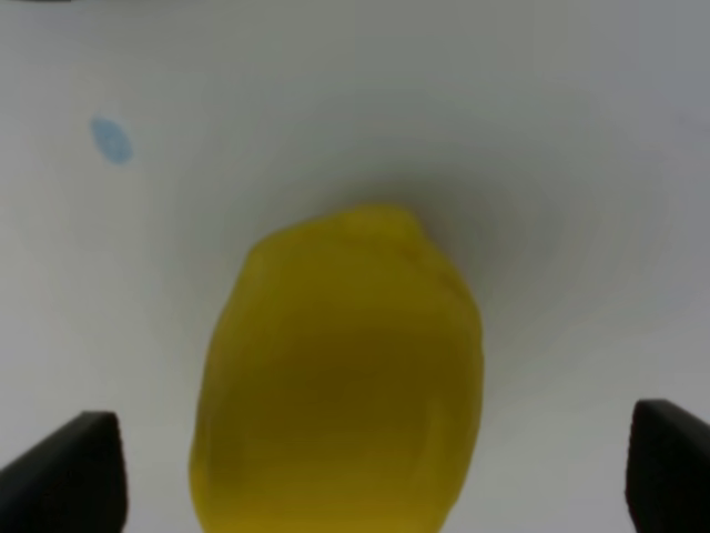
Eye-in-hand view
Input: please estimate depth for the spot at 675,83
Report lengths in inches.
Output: Close to 6.2 in.
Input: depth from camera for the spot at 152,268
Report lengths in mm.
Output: Around 170 mm.
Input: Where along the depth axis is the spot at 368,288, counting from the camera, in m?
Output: 0.120 m, roughly.
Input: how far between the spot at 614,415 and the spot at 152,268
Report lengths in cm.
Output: The distance is about 12.8 cm.
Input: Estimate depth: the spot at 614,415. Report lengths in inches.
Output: About 7.1 in.
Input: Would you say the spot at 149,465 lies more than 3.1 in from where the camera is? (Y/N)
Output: Y.
